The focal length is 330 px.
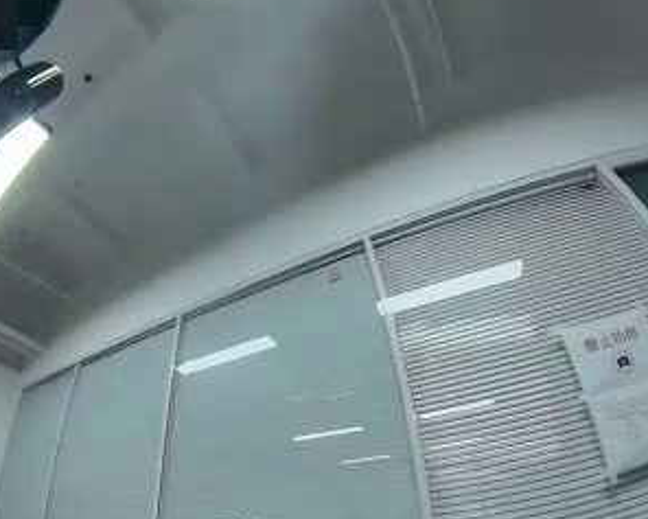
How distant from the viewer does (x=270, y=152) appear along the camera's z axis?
256.7 centimetres

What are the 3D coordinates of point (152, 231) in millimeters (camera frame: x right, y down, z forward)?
(-1503, -322, 2780)

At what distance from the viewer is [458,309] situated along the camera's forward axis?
1.220 meters

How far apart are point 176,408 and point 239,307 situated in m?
0.608

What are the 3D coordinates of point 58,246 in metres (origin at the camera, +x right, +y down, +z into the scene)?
(-2.546, -0.293, 2.672)

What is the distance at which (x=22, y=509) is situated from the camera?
48.66 inches

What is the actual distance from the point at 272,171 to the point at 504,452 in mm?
2118

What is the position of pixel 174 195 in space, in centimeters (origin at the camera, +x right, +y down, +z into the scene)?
(-119.5, -57.4, 262.4)

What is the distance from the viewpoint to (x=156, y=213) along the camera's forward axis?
2.683 meters

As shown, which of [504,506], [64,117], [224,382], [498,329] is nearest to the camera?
[504,506]

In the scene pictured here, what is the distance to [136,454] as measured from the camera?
4.124 feet

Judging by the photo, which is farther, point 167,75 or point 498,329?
point 167,75

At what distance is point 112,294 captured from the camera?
234.2 centimetres

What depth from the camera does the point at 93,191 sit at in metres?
2.463

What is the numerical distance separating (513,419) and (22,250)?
403.2cm

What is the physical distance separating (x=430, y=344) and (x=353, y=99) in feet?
6.196

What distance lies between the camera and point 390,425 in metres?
1.016

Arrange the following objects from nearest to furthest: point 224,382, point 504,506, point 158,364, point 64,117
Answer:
point 504,506 → point 224,382 → point 158,364 → point 64,117

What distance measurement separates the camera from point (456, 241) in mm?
1431

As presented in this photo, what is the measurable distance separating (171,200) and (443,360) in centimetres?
240.9

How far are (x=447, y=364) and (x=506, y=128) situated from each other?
137.0 centimetres

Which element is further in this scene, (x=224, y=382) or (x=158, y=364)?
(x=158, y=364)

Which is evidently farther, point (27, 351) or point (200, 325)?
point (27, 351)
